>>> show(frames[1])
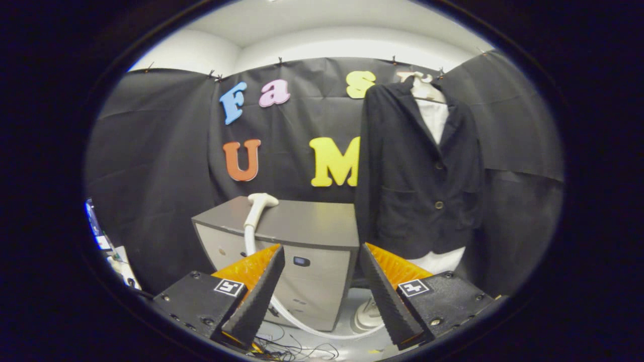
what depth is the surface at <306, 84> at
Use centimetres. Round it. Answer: About 81 cm.
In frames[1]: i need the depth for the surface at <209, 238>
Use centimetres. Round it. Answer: About 40 cm.
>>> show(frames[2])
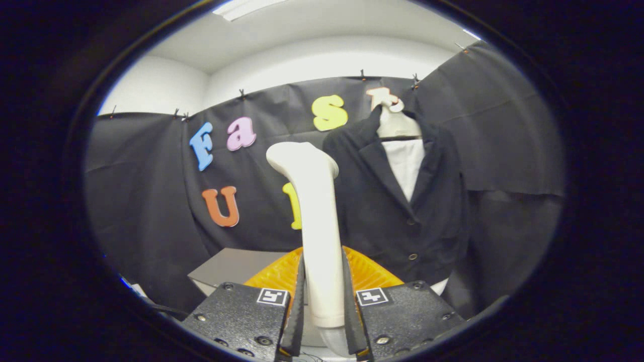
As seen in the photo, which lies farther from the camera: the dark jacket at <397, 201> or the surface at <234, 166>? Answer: The surface at <234, 166>.
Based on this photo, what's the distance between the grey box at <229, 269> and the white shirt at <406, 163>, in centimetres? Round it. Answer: About 72 cm.
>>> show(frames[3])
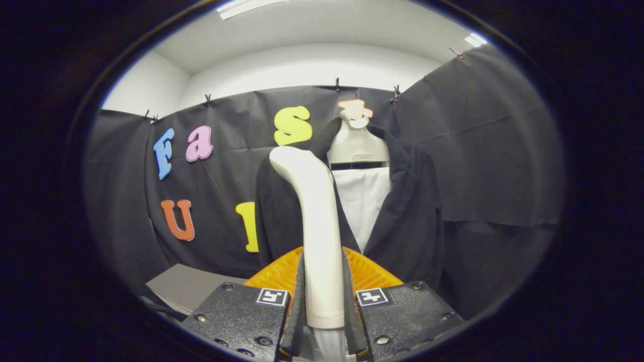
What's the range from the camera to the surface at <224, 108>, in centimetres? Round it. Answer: About 69 cm.
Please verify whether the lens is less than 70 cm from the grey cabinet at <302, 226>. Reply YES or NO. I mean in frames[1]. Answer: YES.
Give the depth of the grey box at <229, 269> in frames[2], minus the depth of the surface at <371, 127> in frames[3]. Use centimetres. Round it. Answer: 10 cm.
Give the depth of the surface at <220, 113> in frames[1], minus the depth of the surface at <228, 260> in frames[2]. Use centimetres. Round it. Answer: 37 cm.
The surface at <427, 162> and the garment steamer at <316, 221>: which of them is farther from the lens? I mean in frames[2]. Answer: The surface at <427, 162>.
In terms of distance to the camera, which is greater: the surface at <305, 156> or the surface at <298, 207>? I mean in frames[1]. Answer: The surface at <305, 156>.
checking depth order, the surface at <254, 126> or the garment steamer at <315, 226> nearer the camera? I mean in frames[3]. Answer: The garment steamer at <315, 226>.
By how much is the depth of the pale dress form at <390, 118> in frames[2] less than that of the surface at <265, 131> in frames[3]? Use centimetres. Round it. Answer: 34 cm.
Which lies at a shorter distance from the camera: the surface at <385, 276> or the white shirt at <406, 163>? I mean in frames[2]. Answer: The surface at <385, 276>.
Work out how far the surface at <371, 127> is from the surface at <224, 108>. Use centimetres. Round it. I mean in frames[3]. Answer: About 84 cm.
